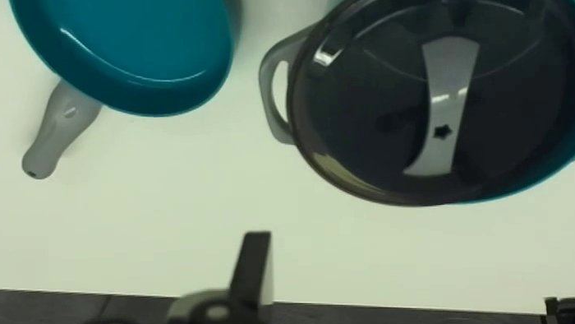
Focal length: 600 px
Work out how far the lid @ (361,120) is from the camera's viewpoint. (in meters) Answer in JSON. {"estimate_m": 0.225}
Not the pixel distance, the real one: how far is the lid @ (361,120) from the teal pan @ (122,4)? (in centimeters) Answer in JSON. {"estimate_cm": 16.0}
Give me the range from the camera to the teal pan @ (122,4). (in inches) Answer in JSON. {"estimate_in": 12.5}
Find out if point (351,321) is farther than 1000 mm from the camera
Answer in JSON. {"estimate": false}
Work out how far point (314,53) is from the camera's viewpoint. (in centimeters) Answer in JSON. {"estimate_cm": 21.0}
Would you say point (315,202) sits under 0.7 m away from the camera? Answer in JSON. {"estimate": true}
